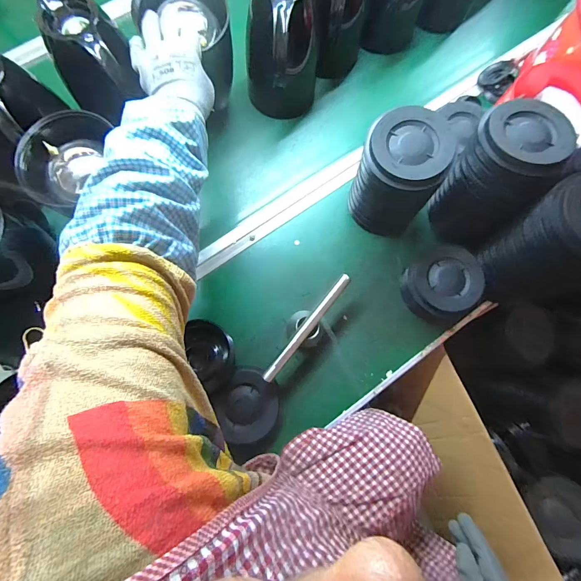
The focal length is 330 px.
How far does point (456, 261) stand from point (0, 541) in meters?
0.58

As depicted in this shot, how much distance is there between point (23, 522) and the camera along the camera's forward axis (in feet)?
0.47

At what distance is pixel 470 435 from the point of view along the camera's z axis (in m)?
0.57

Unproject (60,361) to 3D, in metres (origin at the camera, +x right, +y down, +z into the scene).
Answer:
(-0.144, 0.044, 0.204)

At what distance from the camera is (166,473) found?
0.18 meters

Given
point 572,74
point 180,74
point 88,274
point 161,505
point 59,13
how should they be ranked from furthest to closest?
1. point 572,74
2. point 59,13
3. point 180,74
4. point 88,274
5. point 161,505

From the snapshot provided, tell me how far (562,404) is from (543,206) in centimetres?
41.6

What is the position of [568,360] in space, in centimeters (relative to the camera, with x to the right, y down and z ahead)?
(52.7, 13.3, 61.8)

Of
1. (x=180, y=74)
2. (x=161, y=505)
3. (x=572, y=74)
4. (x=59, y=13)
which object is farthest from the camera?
(x=572, y=74)

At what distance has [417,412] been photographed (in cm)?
62.6

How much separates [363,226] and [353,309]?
0.494 ft

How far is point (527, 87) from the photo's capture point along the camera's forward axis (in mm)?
625

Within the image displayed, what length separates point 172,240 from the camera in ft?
1.01

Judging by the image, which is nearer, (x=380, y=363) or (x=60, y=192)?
(x=60, y=192)

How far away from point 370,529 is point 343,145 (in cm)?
62.2

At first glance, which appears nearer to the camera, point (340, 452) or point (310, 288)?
point (340, 452)

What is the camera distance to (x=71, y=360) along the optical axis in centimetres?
20.6

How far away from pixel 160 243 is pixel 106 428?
168 millimetres

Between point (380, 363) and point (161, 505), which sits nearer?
point (161, 505)

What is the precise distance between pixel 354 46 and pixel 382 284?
45.3 centimetres

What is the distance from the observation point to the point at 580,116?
1.943 feet

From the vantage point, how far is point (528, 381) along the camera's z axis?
24.90 inches

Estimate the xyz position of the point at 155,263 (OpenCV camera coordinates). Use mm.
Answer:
(-117, -23, 281)
